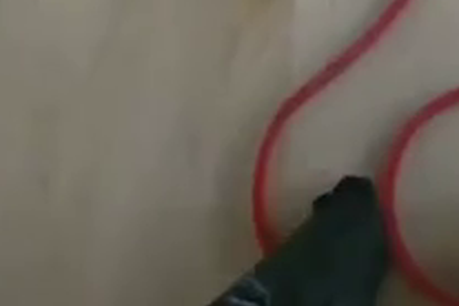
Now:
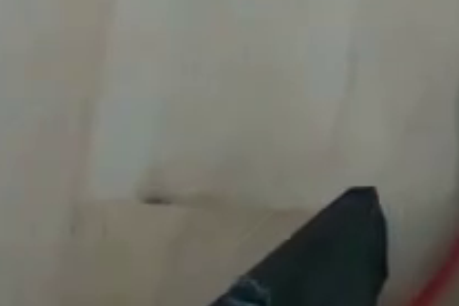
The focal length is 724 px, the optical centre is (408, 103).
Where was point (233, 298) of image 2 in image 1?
on the gripper
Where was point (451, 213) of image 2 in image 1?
out of view
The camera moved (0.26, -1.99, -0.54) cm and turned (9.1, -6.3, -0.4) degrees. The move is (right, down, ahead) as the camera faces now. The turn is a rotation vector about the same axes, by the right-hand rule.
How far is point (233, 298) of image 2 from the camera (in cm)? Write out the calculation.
In image 1: it moves with the camera, so can't triangulate
Depth by eye ≈ 7.0 cm
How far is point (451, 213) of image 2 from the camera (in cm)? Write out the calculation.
In image 1: out of view, so can't triangulate
Depth by eye ≈ 11.8 cm
